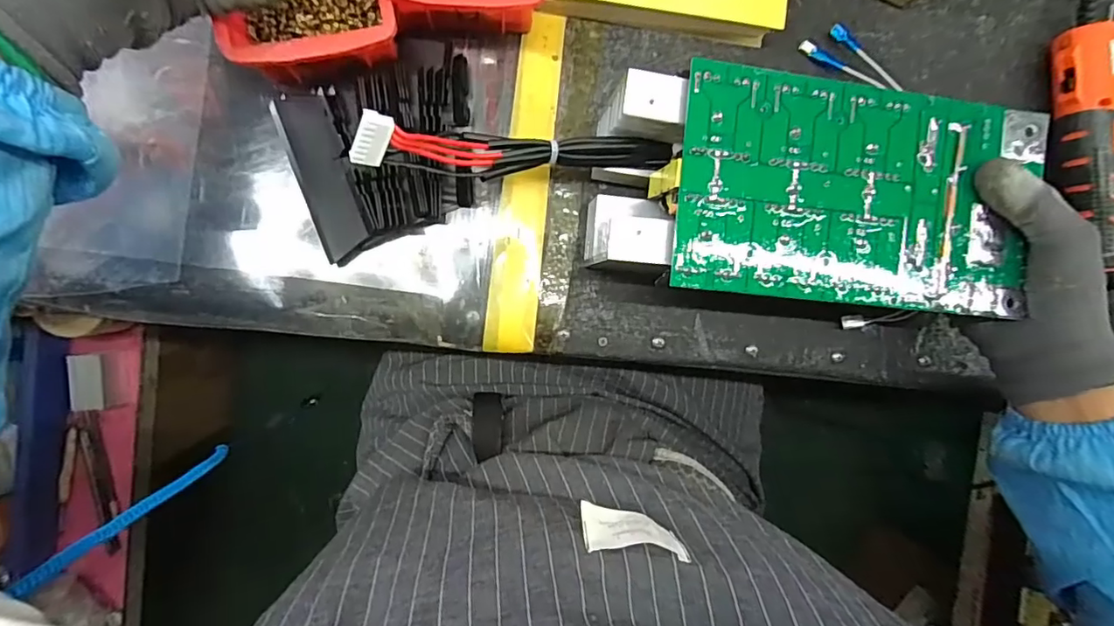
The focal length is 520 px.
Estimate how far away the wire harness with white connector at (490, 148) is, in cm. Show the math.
Edges: (354, 138), (659, 168)
Real size: about 17.6 cm
Size in pixels = sqrt((659 - 354)^2 + (168 - 138)^2) = 306 px
Distance = focal length * real size / size in pixels = 520 * 17.6 / 306 = 29.9 cm
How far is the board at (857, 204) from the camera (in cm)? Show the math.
Edges: (684, 134), (1042, 171)
Real size: about 20.5 cm
Size in pixels = sqrt((1042 - 684)^2 + (171 - 134)^2) = 360 px
Distance = focal length * real size / size in pixels = 520 * 20.5 / 360 = 29.6 cm
